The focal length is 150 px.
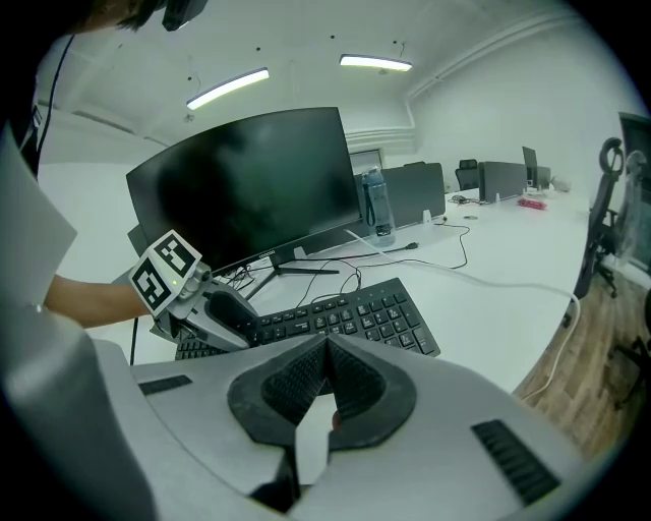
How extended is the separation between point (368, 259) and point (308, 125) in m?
0.41

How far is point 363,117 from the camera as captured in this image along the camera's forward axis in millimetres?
2584

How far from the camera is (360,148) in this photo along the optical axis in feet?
10.15

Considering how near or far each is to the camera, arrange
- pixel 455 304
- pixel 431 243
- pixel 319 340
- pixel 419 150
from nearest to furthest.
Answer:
pixel 319 340, pixel 455 304, pixel 431 243, pixel 419 150

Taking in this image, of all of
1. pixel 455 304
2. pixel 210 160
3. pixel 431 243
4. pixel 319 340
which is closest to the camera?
pixel 319 340

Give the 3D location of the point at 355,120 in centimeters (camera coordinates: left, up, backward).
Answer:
(-58.0, 295.1, -260.2)

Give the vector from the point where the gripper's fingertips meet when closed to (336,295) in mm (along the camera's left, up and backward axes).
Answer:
(-24, -29, -229)

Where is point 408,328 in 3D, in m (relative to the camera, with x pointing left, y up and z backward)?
(-0.101, -0.088, -0.171)

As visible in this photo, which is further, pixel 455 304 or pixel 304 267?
pixel 304 267

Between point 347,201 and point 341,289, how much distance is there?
26.5 cm

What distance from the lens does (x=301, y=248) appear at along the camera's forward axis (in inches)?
22.68

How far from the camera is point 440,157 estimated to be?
253.6cm

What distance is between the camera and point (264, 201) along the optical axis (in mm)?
364

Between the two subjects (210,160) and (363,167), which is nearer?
(210,160)

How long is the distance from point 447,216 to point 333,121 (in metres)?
0.65

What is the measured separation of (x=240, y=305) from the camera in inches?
9.15

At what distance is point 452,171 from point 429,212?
3282 millimetres

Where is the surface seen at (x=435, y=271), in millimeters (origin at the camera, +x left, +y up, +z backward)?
(-244, -29, -307)

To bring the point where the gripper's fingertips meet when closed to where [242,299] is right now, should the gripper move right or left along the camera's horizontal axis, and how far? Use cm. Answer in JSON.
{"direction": "left", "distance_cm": 14.3}

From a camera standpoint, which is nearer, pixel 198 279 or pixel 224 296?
pixel 198 279

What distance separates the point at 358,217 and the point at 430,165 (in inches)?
17.05

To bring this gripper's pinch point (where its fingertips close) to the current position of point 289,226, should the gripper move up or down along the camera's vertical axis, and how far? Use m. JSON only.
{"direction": "up", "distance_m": 0.141}

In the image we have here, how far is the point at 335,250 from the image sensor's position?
22.79 inches

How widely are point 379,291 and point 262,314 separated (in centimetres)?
27.0

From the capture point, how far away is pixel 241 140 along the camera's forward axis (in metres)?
0.29

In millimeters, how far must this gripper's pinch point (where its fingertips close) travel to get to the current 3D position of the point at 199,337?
185

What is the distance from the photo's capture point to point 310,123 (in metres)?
0.33
